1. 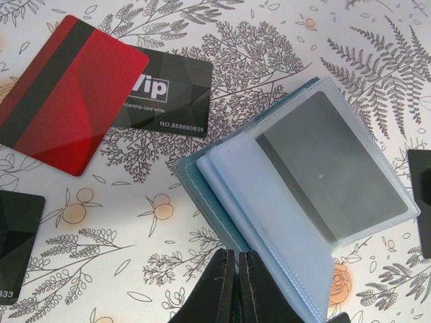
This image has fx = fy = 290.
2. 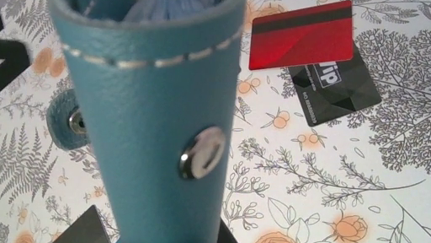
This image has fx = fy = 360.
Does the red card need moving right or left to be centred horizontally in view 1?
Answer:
right
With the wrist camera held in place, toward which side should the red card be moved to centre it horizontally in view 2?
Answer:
left
